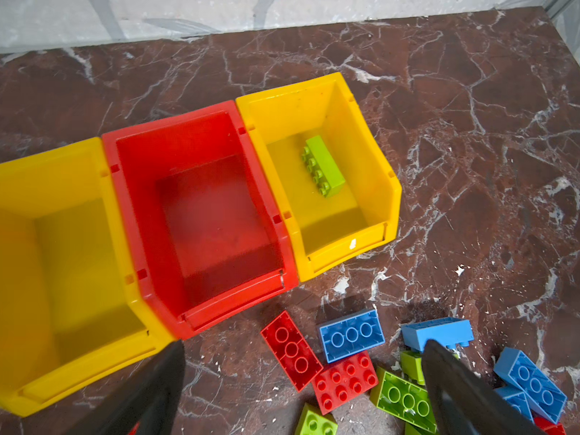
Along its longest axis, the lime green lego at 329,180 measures 69 mm.
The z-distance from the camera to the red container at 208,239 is 276 mm.
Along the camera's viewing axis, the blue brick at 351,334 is 258 mm out.
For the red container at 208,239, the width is 120 mm.
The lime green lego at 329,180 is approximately 33 mm in width.
